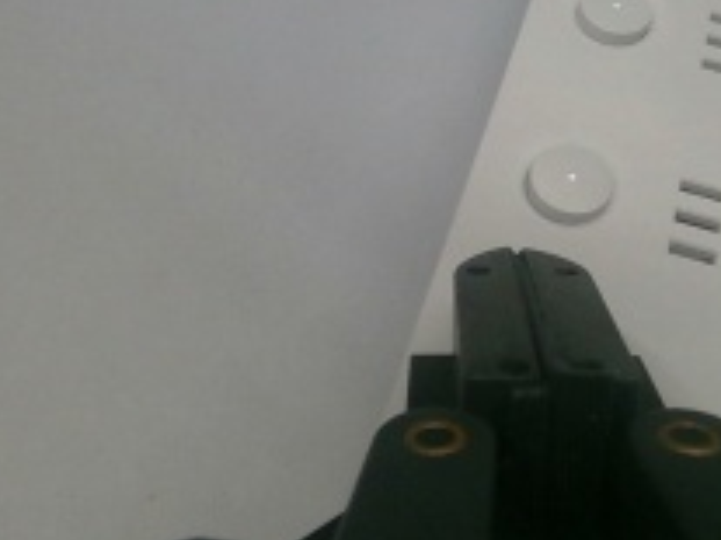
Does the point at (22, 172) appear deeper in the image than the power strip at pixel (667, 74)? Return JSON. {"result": true}
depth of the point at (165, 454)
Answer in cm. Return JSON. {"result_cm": 13.8}
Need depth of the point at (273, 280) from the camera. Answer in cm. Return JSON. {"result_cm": 15.5}
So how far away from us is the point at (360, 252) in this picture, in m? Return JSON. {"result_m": 0.158}
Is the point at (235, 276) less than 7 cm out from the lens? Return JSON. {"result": false}
